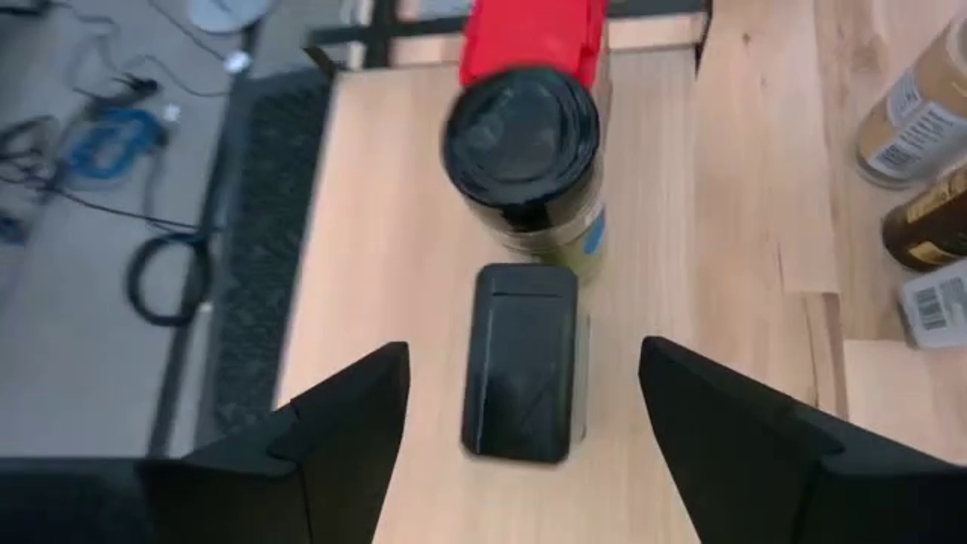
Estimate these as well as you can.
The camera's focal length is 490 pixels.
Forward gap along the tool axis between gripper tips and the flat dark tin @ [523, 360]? 2.7cm
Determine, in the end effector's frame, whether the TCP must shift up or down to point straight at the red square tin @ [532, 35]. up
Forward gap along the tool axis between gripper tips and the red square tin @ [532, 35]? 9.1cm
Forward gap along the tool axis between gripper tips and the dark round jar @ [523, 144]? 4.0cm
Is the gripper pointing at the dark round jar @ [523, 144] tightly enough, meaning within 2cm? no
